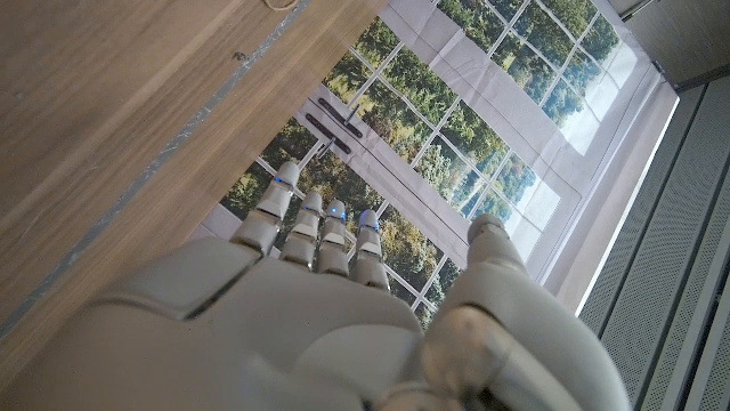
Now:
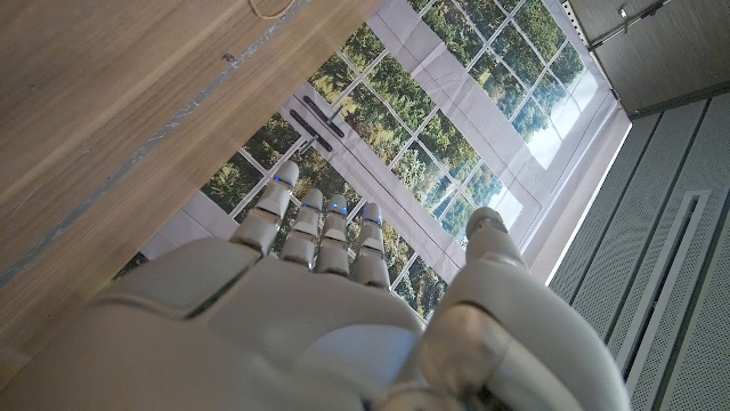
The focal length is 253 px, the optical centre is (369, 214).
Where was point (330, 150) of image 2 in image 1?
[348, 152]
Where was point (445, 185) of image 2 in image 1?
[472, 180]
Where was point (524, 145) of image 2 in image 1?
[557, 131]
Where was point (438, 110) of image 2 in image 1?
[460, 100]
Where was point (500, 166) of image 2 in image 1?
[531, 155]
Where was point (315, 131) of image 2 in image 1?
[332, 134]
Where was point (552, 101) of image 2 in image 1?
[586, 80]
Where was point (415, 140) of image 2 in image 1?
[438, 135]
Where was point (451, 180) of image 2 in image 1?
[478, 175]
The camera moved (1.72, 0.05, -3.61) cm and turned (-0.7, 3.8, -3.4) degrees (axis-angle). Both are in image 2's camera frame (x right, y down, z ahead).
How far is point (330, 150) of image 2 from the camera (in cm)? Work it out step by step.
In image 1: (348, 152)
Lens distortion: small
Without the rotation = (348, 152) rotated by (0.7, -3.8, 3.4) degrees = (335, 147)
Shift in x = 335 − 330 = 5 px, too small to triangulate
Depth by eye ≈ 62.2 cm
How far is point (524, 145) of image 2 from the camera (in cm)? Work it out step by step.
In image 1: (557, 131)
Lens distortion: small
Without the rotation = (557, 131) rotated by (0.7, -3.8, 3.4) degrees = (537, 142)
Shift in x = 537 − 524 = 13 px
Pixels from centre = 537 − 369 = 168 px
Depth = (focal length × move right − pixels from centre × move ahead) / shift = (253 × 1.72 − 168 × (-3.61)) / 13 = (435.16 − (-606.48)) / 13 = 1041.64 / 13 = 80.1 cm
